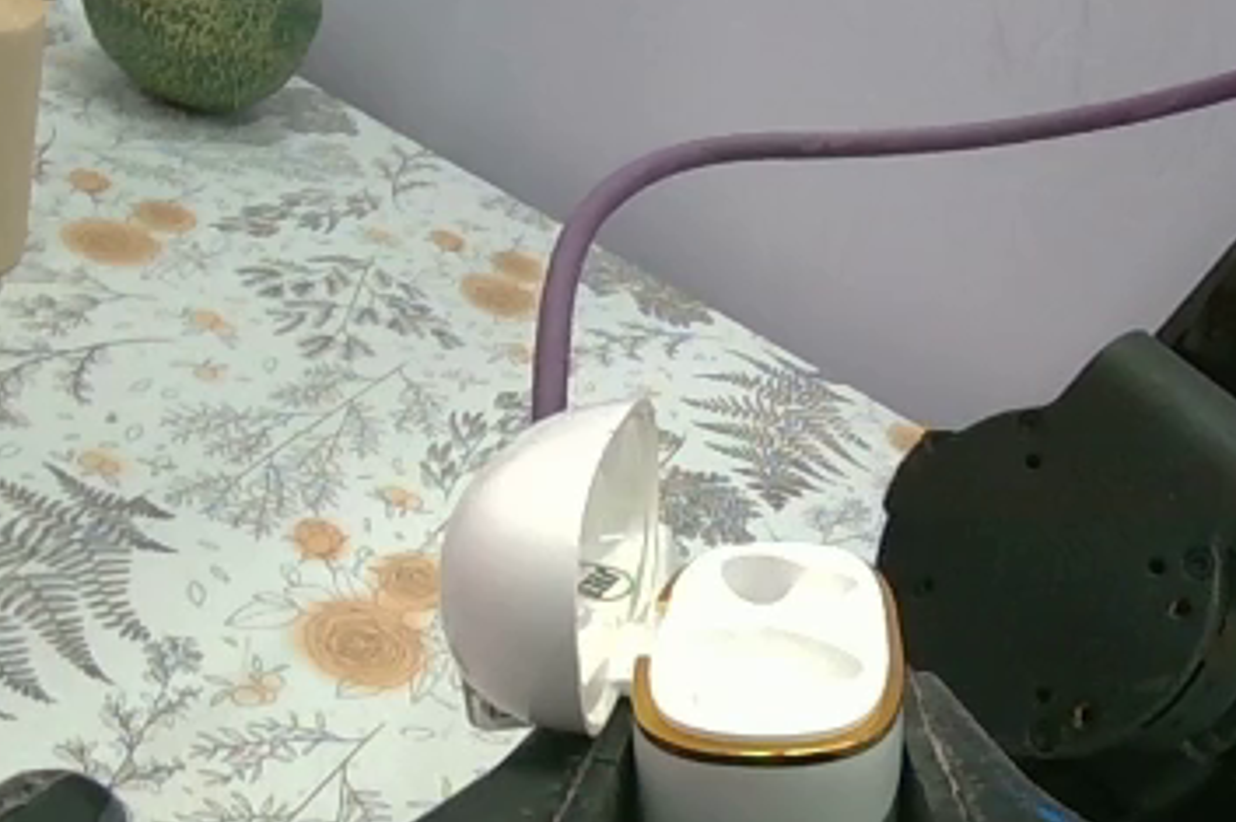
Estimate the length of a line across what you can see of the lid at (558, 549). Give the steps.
Actual size ≈ 2.5 cm
Opposite edges: (558, 414), (558, 729)
Size in pixels = 729 - 414 = 315 px
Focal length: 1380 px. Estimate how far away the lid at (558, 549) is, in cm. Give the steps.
Depth = focal length * actual size / size in pixels = 1380 * 2.5 / 315 = 11.0 cm
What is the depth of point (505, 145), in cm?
84.7
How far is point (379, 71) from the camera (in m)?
0.86
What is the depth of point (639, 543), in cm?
12.3
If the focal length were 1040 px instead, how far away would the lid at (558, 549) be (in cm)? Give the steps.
Depth = focal length * actual size / size in pixels = 1040 * 2.5 / 315 = 8.3 cm
